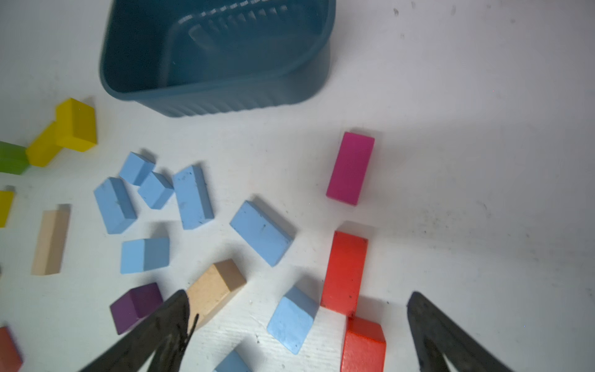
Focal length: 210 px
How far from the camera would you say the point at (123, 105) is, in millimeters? approximately 293 mm
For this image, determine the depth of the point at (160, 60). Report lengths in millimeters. approximately 275 mm
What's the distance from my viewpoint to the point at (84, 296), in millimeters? approximately 252 mm
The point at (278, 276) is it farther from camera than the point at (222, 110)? no
